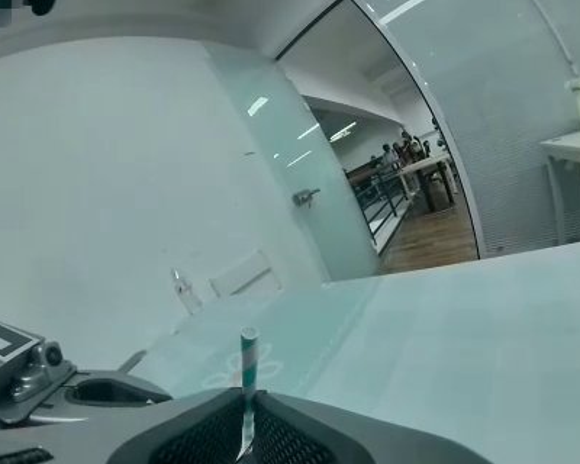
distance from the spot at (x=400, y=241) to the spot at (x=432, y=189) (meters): 2.36
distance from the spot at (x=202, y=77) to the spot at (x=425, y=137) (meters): 4.48
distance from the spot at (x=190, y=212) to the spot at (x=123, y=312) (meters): 0.53
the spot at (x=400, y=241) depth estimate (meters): 2.72
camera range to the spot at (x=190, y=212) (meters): 0.97
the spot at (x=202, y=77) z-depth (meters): 1.29
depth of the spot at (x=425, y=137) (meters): 4.21
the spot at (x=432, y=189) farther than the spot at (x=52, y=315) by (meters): 3.80
